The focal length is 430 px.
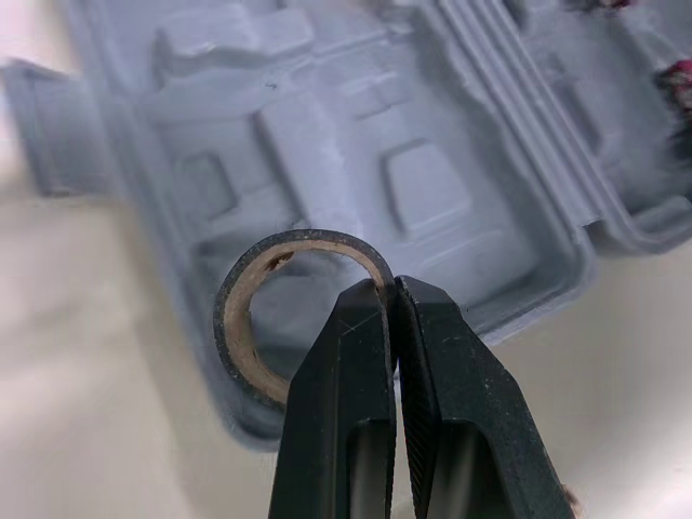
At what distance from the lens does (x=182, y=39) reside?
0.14 meters

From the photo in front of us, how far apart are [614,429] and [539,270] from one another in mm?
54

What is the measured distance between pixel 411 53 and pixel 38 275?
0.456 ft

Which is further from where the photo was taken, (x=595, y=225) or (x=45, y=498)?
(x=595, y=225)

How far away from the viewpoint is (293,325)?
0.12m

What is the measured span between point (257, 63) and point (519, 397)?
127 millimetres

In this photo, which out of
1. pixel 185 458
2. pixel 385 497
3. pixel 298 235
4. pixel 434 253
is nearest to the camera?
pixel 385 497

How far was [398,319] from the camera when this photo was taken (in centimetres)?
8.9

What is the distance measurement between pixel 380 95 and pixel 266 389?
0.11m

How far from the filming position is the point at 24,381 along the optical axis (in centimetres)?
11.4

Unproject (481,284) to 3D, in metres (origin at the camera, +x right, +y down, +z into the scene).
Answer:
(0.043, 0.008, 0.134)

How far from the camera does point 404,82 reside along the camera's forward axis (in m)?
0.15

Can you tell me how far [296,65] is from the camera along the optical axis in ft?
0.47

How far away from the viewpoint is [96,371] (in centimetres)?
11.7

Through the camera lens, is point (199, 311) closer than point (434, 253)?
Yes

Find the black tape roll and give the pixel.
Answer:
[251,325]

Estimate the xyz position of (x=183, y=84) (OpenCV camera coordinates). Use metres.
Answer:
(-0.051, -0.055, 0.134)

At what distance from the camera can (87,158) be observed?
0.11m
